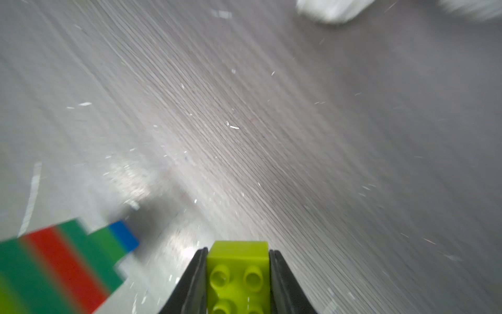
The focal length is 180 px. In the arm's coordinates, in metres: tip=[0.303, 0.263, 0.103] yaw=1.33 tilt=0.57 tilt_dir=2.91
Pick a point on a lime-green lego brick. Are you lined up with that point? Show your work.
Lime-green lego brick: pixel (238, 275)
Going straight down, the gripper lands at: (243, 259)
Gap right in the picture ≈ -0.002 m
Gap up in the picture ≈ -0.003 m
Picture right, in the arm's axes = (cos(yaw), sin(yaw)) = (cos(1.33), sin(1.33)) = (0.238, 0.971)
Picture up, in the arm's axes = (-sin(yaw), cos(yaw)) = (-0.971, 0.238)
Move = gap right × picture right + gap up × picture up = -0.002 × (0.238, 0.971) + (-0.003) × (-0.971, 0.238) = (0.002, -0.003) m
Target = tip + move = (0.303, 0.263) + (0.002, -0.003) = (0.305, 0.260) m
Length of the move = √(0.002² + (-0.003)²) = 0.004 m
Lined up (within 0.02 m)? 0.004 < 0.02, so yes
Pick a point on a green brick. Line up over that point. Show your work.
Green brick: pixel (91, 254)
Going straight down, the gripper lands at: (243, 259)
Gap right in the picture ≈ -0.117 m
Gap up in the picture ≈ -0.015 m (as if seen from straight overhead; perspective puts the point's pixel above the landing spot)
Picture right, in the arm's axes = (cos(yaw), sin(yaw)) = (cos(1.33), sin(1.33)) = (0.238, 0.971)
Picture up, in the arm's axes = (-sin(yaw), cos(yaw)) = (-0.971, 0.238)
Move = gap right × picture right + gap up × picture up = -0.117 × (0.238, 0.971) + (-0.015) × (-0.971, 0.238) = (-0.013, -0.117) m
Target = tip + move = (0.303, 0.263) + (-0.013, -0.117) = (0.290, 0.146) m
Length of the move = √((-0.013)² + (-0.117)²) = 0.118 m
Lined up before the move (within 0.02 m)? 0.118 ≥ 0.02, so no
